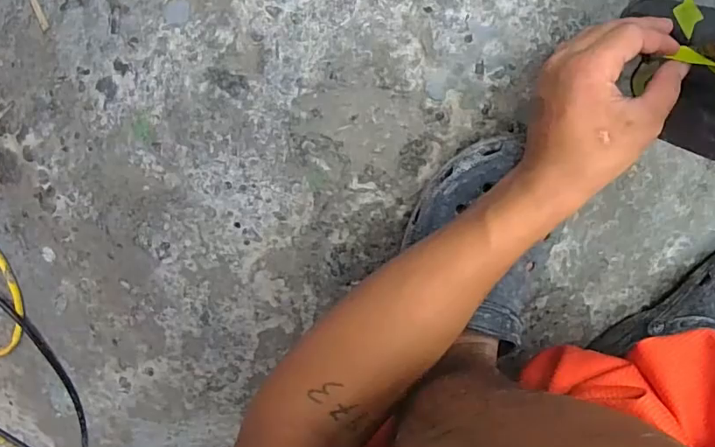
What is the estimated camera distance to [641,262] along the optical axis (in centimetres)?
47.0

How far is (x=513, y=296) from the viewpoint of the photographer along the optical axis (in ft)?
1.257

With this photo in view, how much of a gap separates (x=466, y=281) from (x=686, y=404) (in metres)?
0.170

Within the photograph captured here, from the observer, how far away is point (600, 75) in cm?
27.5

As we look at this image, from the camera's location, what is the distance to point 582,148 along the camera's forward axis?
292mm

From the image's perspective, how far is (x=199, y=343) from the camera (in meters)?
0.485

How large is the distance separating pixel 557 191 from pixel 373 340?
5.48 inches

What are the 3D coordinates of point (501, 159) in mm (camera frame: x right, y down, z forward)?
(100, -46, 367)

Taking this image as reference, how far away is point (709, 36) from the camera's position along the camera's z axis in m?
0.279

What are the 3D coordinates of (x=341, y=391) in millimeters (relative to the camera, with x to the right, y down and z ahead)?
(-12, 93, 295)

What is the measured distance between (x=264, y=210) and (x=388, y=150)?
0.357ft

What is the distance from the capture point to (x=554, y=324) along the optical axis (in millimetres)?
501

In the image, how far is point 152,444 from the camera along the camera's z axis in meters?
0.539

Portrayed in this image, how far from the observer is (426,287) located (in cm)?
31.4

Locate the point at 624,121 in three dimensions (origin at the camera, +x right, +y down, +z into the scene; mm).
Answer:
(153, -63, 284)
